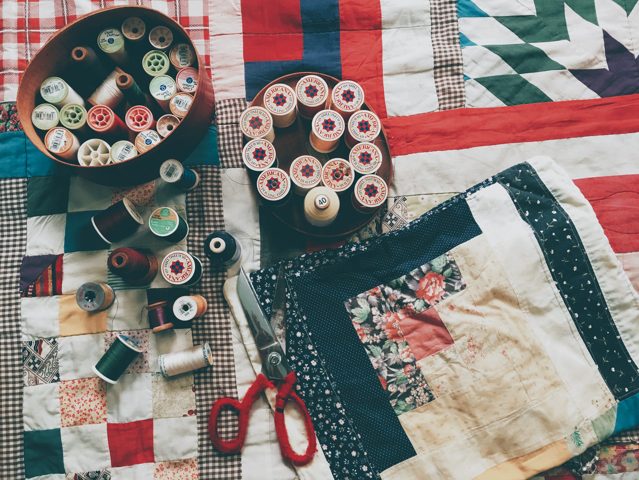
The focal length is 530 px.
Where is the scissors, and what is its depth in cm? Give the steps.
Location: (262, 382)
Opposite edges: (243, 267), (285, 459)
Apparent size = √((285 − 243)² + (459 − 267)²) = 197 px
Actual size ≈ 19.6 cm
Depth = focal length × actual size / apparent size = 530 × 19.6 / 197 = 52.7 cm
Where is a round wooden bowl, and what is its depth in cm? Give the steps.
Location: (62, 61)
Opposite edges: (47, 42), (190, 152)
Apparent size = √((190 − 47)² + (152 − 42)²) = 180 px
Actual size ≈ 17.8 cm
Depth = focal length × actual size / apparent size = 530 × 17.8 / 180 = 52.4 cm
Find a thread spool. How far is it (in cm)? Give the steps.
Location: (117, 221)
Opposite edges: (96, 231), (137, 212)
Apparent size = √((137 − 96)² + (231 − 212)²) = 45 px
Actual size ≈ 4.6 cm
Depth = focal length × actual size / apparent size = 530 × 4.6 / 45 = 54.2 cm
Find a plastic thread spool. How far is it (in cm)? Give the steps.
Location: (117, 359)
Opposite edges: (101, 377), (132, 340)
Apparent size = √((132 − 101)² + (377 − 340)²) = 48 px
Actual size ≈ 4.8 cm
Depth = focal length × actual size / apparent size = 530 × 4.8 / 48 = 53.0 cm
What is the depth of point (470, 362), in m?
0.52
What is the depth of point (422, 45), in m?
0.59
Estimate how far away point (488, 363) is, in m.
0.52
